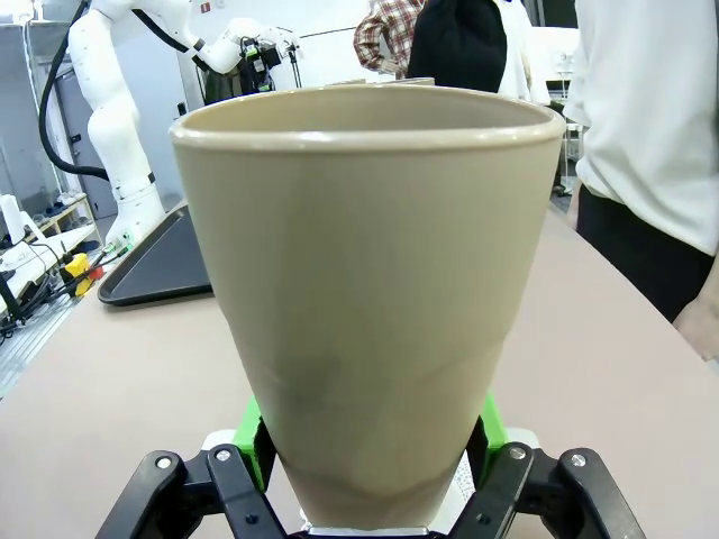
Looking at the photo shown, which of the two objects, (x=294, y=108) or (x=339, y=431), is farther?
(x=294, y=108)

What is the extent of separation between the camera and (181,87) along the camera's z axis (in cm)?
340.4

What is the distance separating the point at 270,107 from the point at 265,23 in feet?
14.49

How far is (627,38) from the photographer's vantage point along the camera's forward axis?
0.39m

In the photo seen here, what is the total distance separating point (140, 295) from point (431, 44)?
1634mm

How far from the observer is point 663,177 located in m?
0.40

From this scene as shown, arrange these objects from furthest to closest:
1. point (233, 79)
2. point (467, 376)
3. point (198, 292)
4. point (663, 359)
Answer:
point (233, 79)
point (198, 292)
point (663, 359)
point (467, 376)

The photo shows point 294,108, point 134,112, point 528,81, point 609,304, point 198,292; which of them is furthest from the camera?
point 528,81

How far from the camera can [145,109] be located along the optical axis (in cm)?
345.6

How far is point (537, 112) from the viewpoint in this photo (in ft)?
0.26

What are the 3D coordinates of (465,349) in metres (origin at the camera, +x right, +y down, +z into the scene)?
(0.020, 0.013, 0.074)

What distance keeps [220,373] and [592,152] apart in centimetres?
54.1

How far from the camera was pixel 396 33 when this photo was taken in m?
1.91

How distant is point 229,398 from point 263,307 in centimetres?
21.5

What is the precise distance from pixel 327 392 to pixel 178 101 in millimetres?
4226

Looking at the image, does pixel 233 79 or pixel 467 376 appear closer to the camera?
pixel 467 376

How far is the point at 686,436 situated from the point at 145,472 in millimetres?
247

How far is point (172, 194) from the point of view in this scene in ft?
12.88

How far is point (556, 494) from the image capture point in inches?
3.26

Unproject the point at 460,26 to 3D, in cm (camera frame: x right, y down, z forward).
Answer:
(44.3, -113.1, 152.8)

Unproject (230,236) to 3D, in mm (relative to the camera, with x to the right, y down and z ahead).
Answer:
(-20, -7, 61)

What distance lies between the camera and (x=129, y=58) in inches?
126.49

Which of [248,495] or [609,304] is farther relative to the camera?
[609,304]
